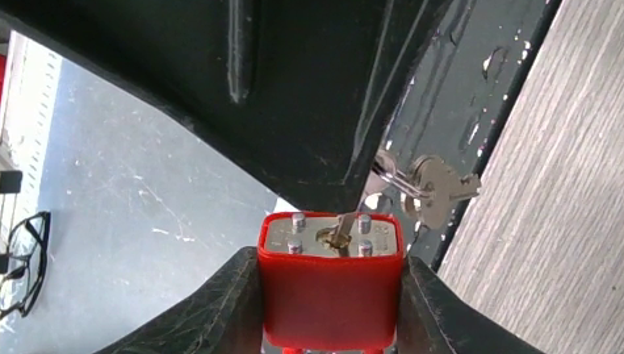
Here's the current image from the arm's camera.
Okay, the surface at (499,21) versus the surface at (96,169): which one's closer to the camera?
the surface at (499,21)
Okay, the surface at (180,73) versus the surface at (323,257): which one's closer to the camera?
the surface at (180,73)
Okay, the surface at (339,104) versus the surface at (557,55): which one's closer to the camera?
the surface at (339,104)
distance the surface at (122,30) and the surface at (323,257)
about 6.7 centimeters
